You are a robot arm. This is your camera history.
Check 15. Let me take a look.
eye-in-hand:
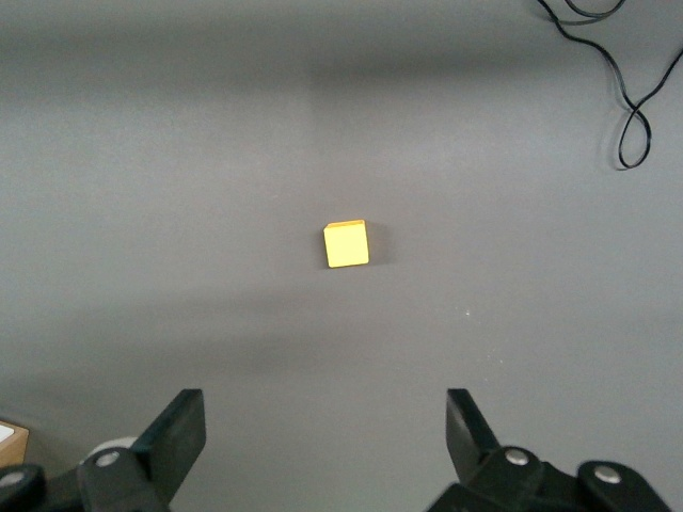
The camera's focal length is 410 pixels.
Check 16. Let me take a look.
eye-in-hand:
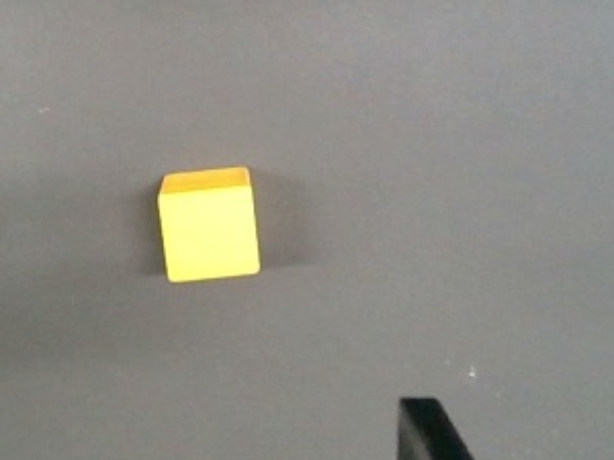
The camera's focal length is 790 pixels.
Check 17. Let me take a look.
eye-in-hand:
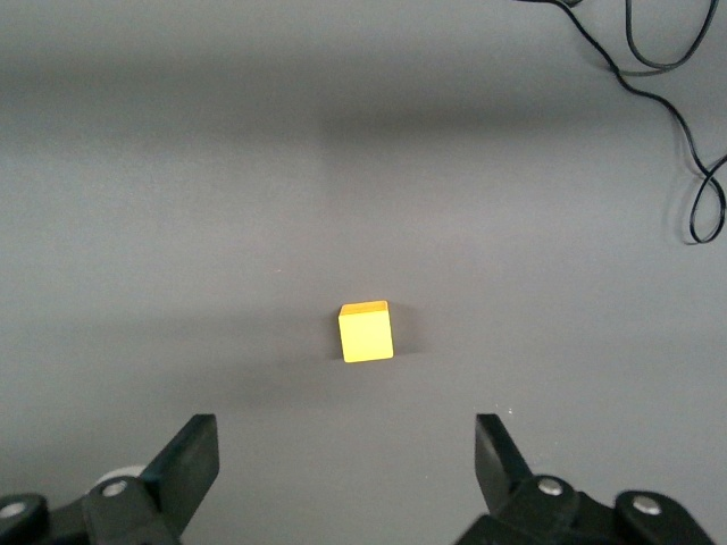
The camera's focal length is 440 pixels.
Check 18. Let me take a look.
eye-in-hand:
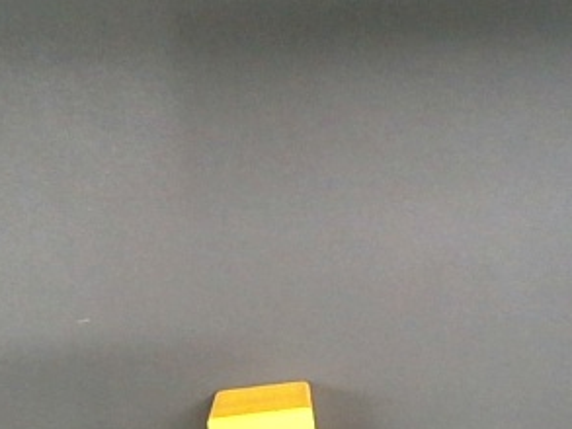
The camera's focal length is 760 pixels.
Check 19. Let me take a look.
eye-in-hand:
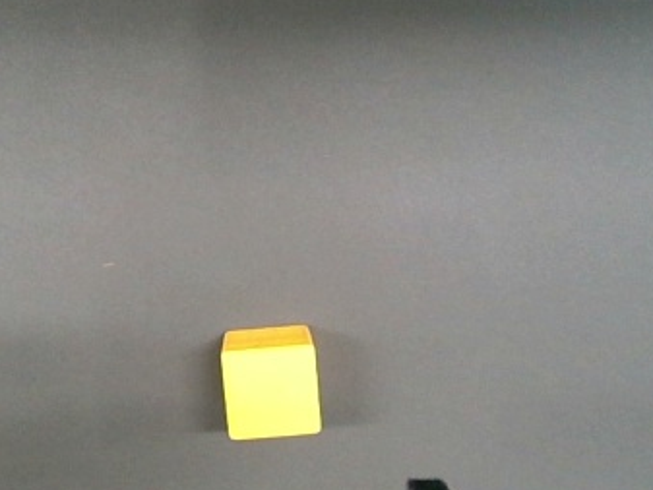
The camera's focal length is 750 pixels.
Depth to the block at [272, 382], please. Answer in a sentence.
The camera is 40.2 centimetres from the block at [272, 382].
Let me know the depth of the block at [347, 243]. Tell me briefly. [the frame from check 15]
Maybe 51.2 centimetres.
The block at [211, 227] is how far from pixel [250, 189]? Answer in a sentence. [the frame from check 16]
I get 3.0 centimetres.
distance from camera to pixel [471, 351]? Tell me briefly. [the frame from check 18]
Approximately 40.1 centimetres.
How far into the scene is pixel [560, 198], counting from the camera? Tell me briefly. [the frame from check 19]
Estimated at 45.9 centimetres.
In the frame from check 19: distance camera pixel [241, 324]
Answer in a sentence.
Pixel [241, 324] sits about 44.8 centimetres away.
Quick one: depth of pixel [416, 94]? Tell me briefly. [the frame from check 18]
Approximately 39.6 centimetres.
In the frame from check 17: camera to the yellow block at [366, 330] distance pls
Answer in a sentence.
It's about 44.1 centimetres away.
